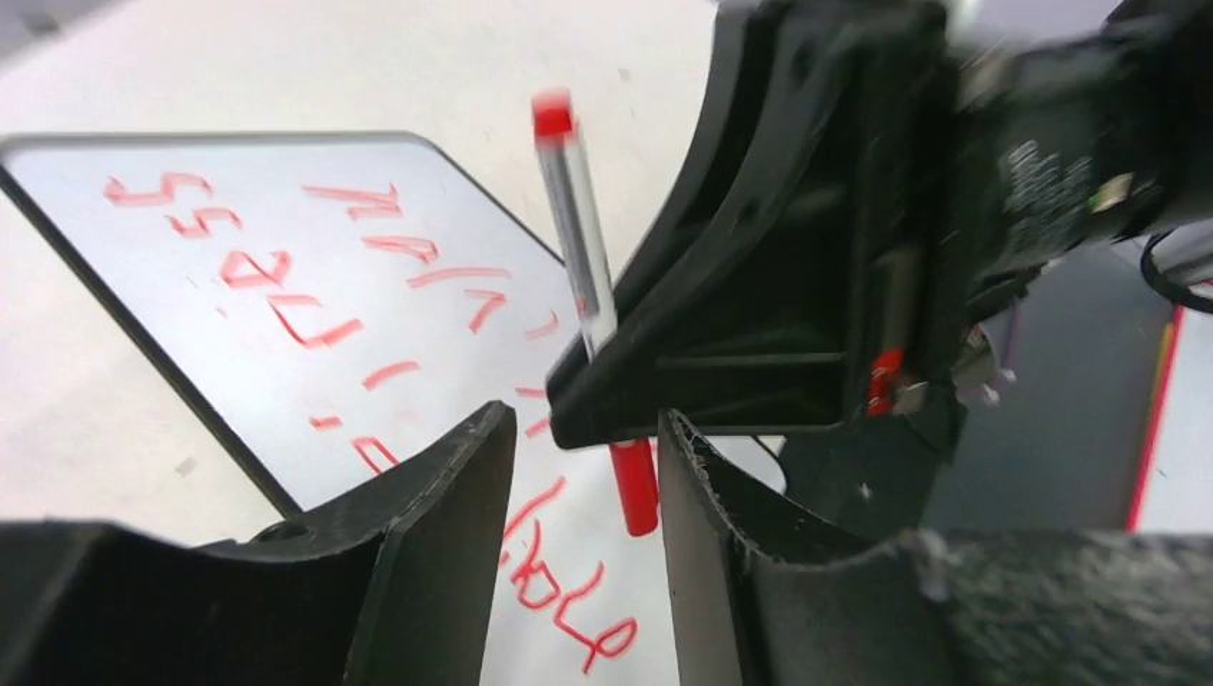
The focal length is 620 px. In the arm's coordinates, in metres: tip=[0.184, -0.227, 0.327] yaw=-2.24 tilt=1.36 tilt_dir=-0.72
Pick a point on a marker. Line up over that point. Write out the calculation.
Marker: pixel (558, 136)
Spot straight below the gripper: (566, 449)
Gap right in the picture ≈ -0.014 m
Gap up in the picture ≈ 0.050 m
Picture right, in the arm's axes = (cos(yaw), sin(yaw)) = (cos(-2.24), sin(-2.24)) = (-0.620, -0.784)
Picture up, in the arm's axes = (-sin(yaw), cos(yaw)) = (0.784, -0.620)
Move = gap right * picture right + gap up * picture up = -0.014 * (-0.620, -0.784) + 0.050 * (0.784, -0.620) = (0.048, -0.020) m
New position = tip + move = (0.184, -0.227) + (0.048, -0.020) = (0.232, -0.247) m
Length of the move = sqrt(0.048^2 + (-0.020)^2) = 0.052 m
Lined up before moving (within 0.02 m)? 0.052 >= 0.02, so no
